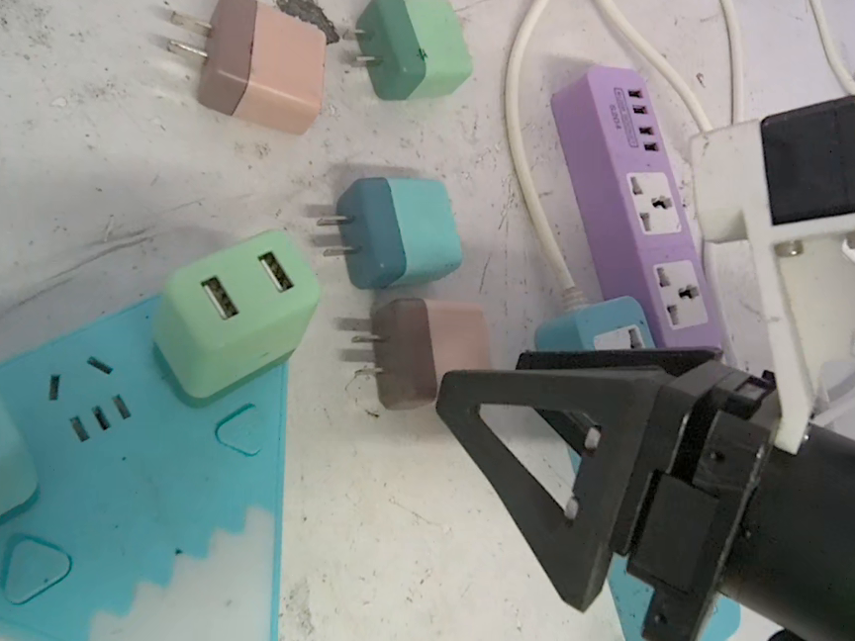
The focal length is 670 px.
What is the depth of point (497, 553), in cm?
30.0
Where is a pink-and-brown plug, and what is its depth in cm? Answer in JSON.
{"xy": [430, 350], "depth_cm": 27.7}
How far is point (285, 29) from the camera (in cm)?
28.1
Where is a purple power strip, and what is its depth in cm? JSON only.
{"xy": [635, 212], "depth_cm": 36.2}
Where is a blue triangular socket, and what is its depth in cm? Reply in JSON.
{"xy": [131, 511], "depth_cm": 19.4}
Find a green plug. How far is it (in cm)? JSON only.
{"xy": [235, 316], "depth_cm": 18.3}
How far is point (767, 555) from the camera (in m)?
0.184
